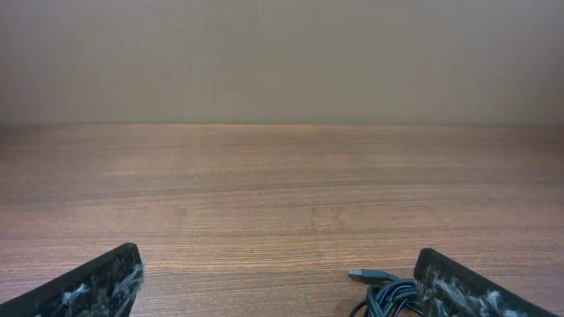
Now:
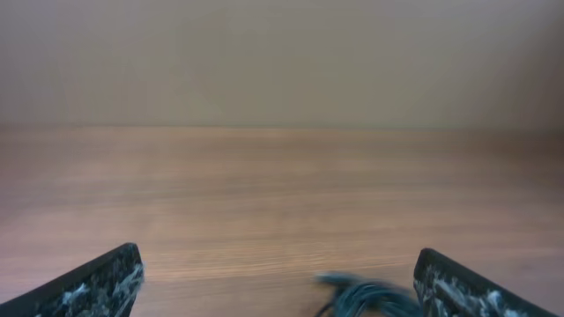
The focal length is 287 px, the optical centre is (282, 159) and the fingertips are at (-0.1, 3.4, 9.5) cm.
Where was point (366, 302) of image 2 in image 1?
[403, 302]
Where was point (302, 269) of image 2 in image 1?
[334, 267]
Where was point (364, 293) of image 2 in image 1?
[399, 293]
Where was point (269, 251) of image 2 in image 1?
[300, 247]
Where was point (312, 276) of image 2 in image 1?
[344, 274]
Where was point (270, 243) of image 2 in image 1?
[300, 239]
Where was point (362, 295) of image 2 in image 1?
[398, 295]
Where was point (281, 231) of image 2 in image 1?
[312, 227]
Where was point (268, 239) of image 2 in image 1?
[299, 234]
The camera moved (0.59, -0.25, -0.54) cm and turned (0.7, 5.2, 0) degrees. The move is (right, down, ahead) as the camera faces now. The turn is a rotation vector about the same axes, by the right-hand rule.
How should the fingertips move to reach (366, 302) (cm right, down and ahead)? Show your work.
Same point in image 1: (403, 302)
Lens distortion: small
Without the rotation = (403, 302) rotated by (-0.7, -5.2, 0) degrees = (374, 302)
Parallax in x = 374 − 366 = 8 px, too small to triangulate
Depth ≈ 27.2 cm
Right of the camera ≈ 8.0 cm
Down from the camera ≈ 13.7 cm
From the fingertips = (right, down, depth) − fingertips = (8.0, 13.7, 27.2) − (-0.1, 3.4, 9.5) = (8.1, 10.3, 17.7) cm
Would the fingertips close on that exact spot? no
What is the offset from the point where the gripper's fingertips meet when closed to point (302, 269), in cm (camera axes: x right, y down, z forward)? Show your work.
Same point in image 1: (334, 267)
Lens distortion: small
Without the rotation = (334, 267) rotated by (-0.7, -5.2, 0) degrees = (308, 270)
Parallax in x = 308 − 302 = 6 px, too small to triangulate
Depth ≈ 30.8 cm
Right of the camera = (x − centre x) × depth ÷ focal length = (302 − 282) × 30.8 ÷ 287 = 2.1 cm
Down from the camera = (y − centre y) × depth ÷ focal length = (269 − 159) × 30.8 ÷ 287 = 11.8 cm
From the fingertips = (right, down, depth) − fingertips = (2.1, 11.8, 30.8) − (-0.1, 3.4, 9.5) = (2.2, 8.4, 21.3) cm
Would the fingertips close on that exact spot? no
